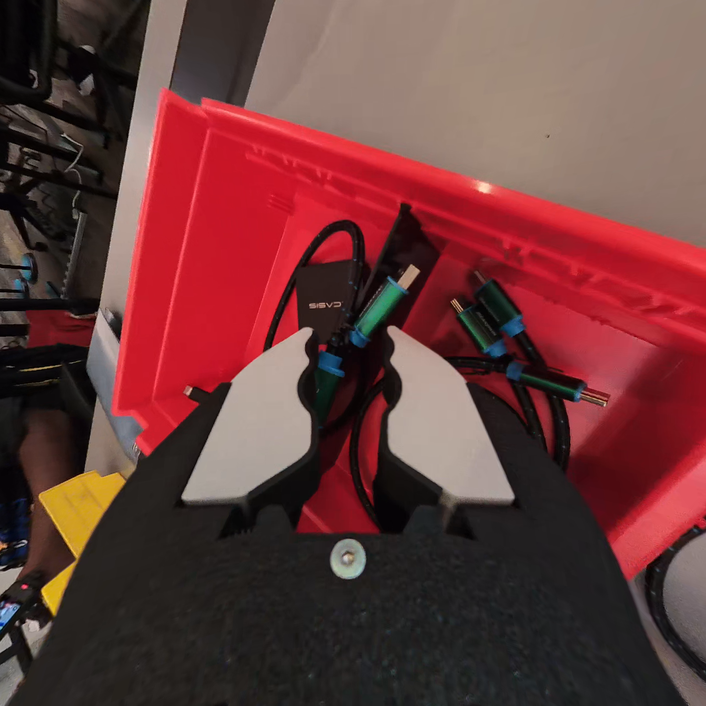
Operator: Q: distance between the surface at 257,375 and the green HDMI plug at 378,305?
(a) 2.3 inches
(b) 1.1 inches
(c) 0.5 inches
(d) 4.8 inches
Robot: (a)
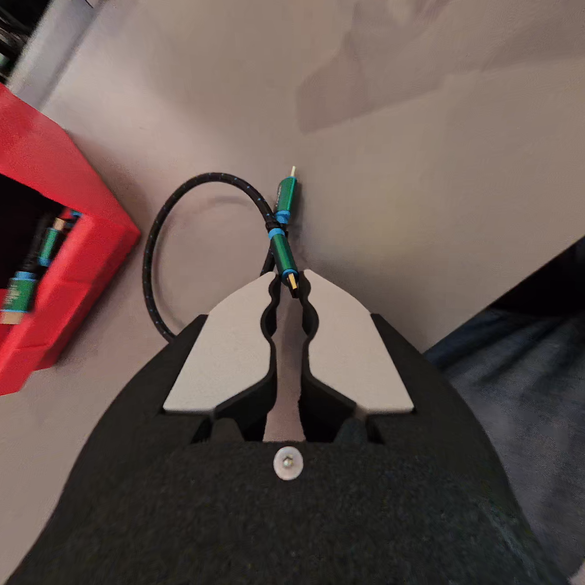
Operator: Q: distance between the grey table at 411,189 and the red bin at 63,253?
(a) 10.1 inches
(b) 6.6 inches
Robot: (a)
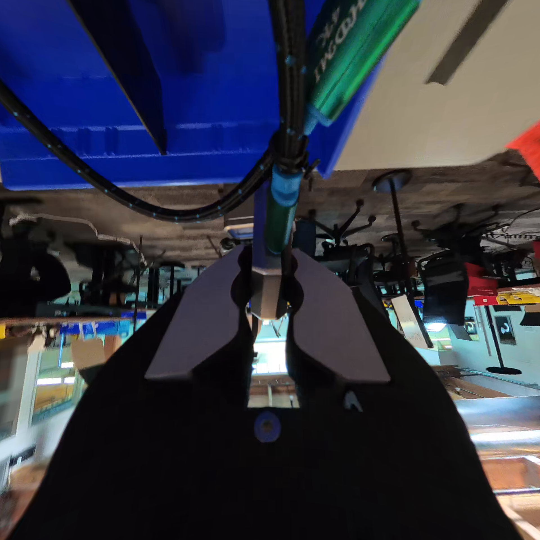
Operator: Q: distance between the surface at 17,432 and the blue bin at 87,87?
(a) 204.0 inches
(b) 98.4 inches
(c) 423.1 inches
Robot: (a)
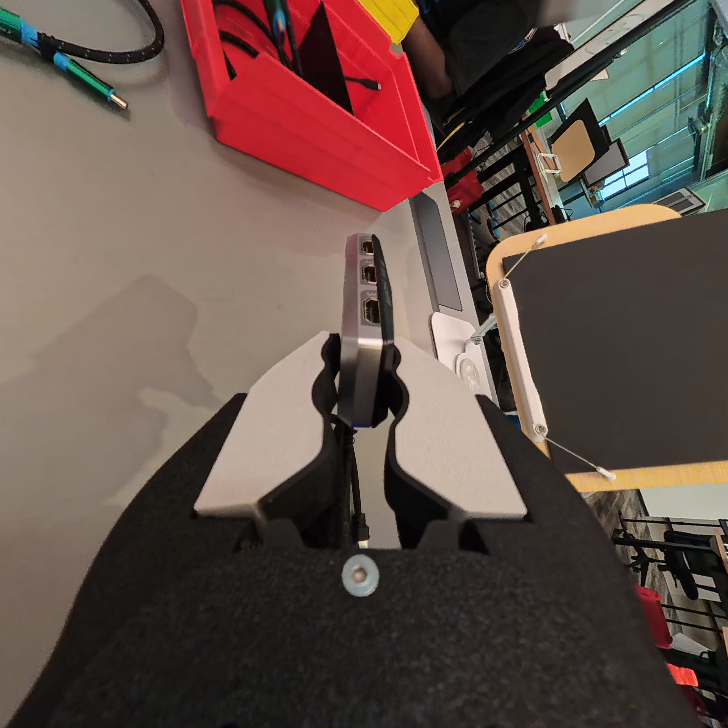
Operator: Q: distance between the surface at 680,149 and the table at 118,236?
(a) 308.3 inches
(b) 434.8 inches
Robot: (a)
